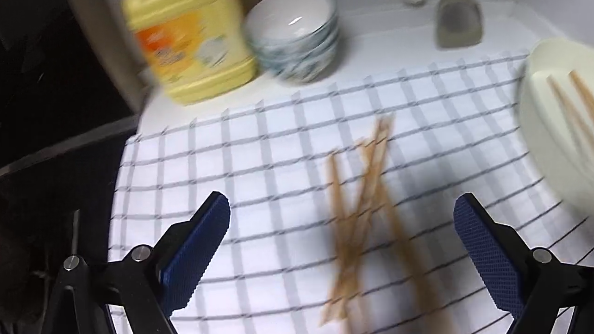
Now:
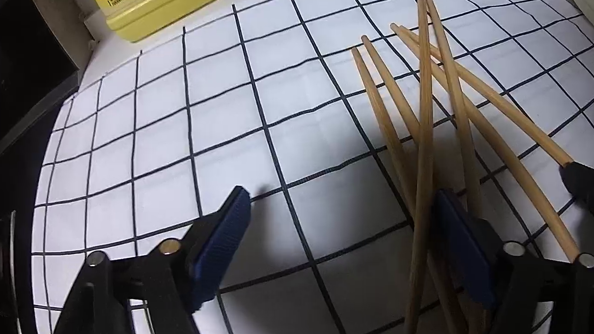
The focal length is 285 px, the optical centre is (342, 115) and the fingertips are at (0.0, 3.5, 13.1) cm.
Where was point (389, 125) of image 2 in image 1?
[335, 211]
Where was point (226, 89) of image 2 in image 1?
[251, 169]
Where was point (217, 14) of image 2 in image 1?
[248, 107]
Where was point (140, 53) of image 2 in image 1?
[192, 123]
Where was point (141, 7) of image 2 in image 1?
[193, 86]
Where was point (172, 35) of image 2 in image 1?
[216, 114]
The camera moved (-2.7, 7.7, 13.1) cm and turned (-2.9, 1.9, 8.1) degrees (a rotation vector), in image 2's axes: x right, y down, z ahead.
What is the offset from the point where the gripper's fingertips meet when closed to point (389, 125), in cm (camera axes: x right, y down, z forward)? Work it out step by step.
Match in image 1: (335, 211)
Lens distortion: too large to triangulate
Depth by eye ≈ 14.6 cm
Right of the camera = (x - centre x) * depth / focal length = (389 - 342) * 14.6 / 285 = 2.4 cm
Down from the camera = (y - centre y) * depth / focal length = (125 - 115) * 14.6 / 285 = 0.5 cm
From the fingertips = (right, down, depth) - fingertips = (2.4, 0.5, 14.6) - (0.0, 3.5, 13.1) = (2.4, -3.0, 1.5) cm
Would the fingertips close on that exact spot? no
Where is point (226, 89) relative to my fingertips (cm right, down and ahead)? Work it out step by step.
Match in image 1: (251, 169)
Lens distortion: too large to triangulate
Depth by eye ≈ 17.5 cm
Right of the camera ≈ -7.6 cm
Down from the camera ≈ -1.7 cm
From the fingertips = (right, down, depth) - fingertips = (-7.6, -1.7, 17.5) - (0.0, 3.5, 13.1) = (-7.6, -5.2, 4.4) cm
Would the fingertips close on that exact spot? no
